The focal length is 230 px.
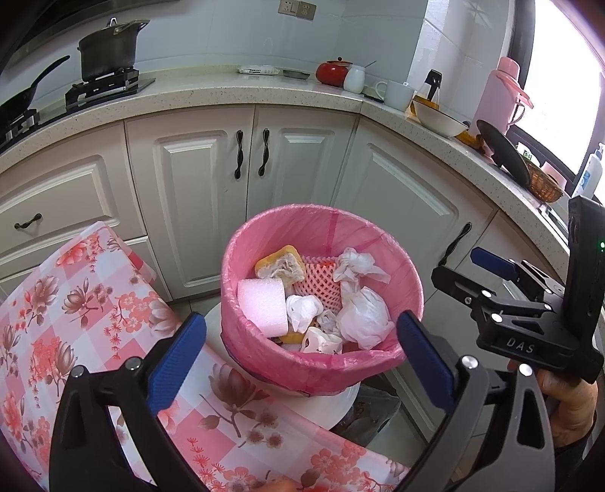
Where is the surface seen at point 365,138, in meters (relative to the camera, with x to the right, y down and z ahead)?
(0.178, -0.308, 0.584)

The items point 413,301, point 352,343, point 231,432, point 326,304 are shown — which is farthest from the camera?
point 326,304

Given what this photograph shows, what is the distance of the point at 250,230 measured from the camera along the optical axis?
0.948 feet

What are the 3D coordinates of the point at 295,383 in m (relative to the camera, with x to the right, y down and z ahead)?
(-0.006, 0.137, 0.210)

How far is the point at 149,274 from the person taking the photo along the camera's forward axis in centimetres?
52.1

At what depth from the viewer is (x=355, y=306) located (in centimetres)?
29.8

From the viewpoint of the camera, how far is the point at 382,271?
32.5 cm

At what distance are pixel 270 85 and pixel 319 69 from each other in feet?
1.557

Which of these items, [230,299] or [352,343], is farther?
[352,343]

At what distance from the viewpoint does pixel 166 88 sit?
13.67 inches

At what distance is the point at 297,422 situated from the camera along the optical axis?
0.625 feet

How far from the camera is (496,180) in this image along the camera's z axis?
0.285m

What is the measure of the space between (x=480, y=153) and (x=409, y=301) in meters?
0.549

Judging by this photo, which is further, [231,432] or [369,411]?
[369,411]

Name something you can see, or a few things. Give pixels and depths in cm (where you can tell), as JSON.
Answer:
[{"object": "pink bag", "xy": [321, 227], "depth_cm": 35.6}, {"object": "yellow sponge", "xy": [280, 265], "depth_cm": 32.4}, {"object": "pink foam net", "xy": [321, 276]}, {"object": "white foam block", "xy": [261, 306], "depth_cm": 29.2}, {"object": "pink floral cloth", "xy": [75, 302]}]

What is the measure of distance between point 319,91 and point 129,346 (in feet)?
2.042

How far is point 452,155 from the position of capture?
35.2 cm

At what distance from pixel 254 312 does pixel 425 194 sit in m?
0.440
